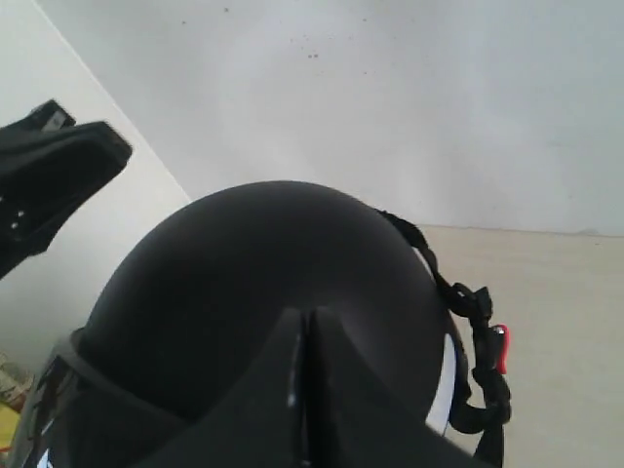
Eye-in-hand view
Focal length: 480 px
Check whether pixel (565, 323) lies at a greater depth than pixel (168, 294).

Yes.

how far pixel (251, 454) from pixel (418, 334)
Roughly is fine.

200 millimeters.

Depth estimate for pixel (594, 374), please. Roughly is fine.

505 millimeters.

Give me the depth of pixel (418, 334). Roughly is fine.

248 millimeters.

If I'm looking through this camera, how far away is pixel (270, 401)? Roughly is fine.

76 millimeters.

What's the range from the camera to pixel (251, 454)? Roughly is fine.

61 millimeters.

